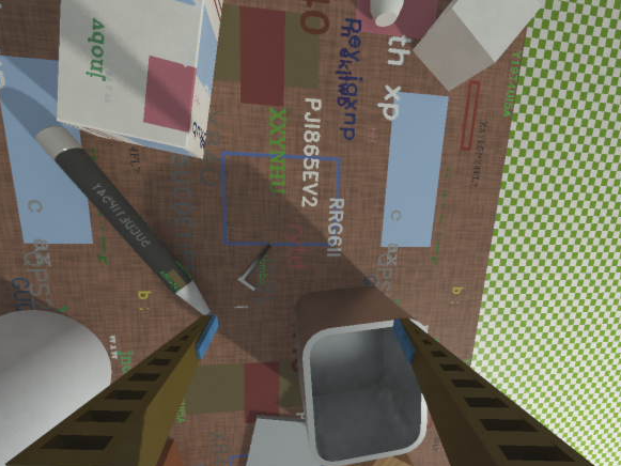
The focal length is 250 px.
the tile near (280, 448) left/right of gripper	left
shift to point the fingers at the bin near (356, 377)	4.2 cm to the right and 10.6 cm down
the block near (474, 33) left/right of gripper	right
sideways and up-down fingertip shift to the box near (139, 65)	8.2 cm to the left and 10.6 cm up
vertical aim offset for the spot at (400, 445), gripper frame	10.6 cm down
lateral and vertical end effector move to the marker	11.1 cm to the left and 3.2 cm up
forward gap from the fingertips along the gripper's axis to the bin	6.1 cm
in-hand camera vertical offset from the gripper axis to the spot at (353, 131)	7.8 cm up
